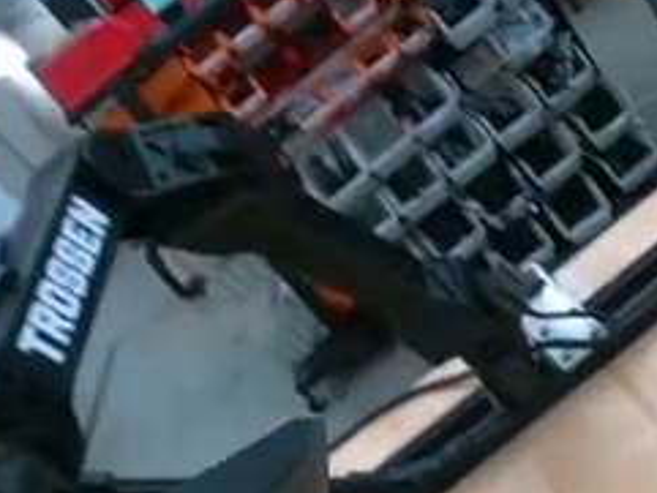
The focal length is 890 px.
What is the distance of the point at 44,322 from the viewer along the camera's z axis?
384 mm

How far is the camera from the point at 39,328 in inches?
14.96

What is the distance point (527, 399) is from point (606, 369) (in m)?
0.072

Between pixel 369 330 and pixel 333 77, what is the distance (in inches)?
39.54

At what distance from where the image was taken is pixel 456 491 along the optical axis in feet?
2.420

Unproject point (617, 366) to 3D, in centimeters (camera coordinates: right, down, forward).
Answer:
(24.4, 10.1, 71.6)

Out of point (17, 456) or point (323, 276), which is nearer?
point (17, 456)

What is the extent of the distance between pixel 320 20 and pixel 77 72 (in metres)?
0.786

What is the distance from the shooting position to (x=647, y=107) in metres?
3.070

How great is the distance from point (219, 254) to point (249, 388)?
121.05 inches

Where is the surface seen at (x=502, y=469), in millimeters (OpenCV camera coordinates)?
(146, 187, 716)

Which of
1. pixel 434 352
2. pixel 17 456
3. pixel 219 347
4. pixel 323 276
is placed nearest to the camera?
pixel 17 456

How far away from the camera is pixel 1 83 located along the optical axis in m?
5.178

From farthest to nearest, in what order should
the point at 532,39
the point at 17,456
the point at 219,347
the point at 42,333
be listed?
the point at 219,347 → the point at 532,39 → the point at 42,333 → the point at 17,456

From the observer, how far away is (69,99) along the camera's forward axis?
106.98 inches

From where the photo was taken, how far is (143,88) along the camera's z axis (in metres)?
2.696

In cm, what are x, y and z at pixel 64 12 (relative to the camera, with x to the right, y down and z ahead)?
(-132.9, -119.4, 482.7)

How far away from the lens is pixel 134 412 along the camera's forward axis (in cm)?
431.0

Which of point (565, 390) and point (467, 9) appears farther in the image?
point (467, 9)

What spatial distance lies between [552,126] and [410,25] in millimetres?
465

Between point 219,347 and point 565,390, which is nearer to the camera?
point 565,390

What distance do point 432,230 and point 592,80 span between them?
59.3 centimetres

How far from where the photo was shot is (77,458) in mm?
353
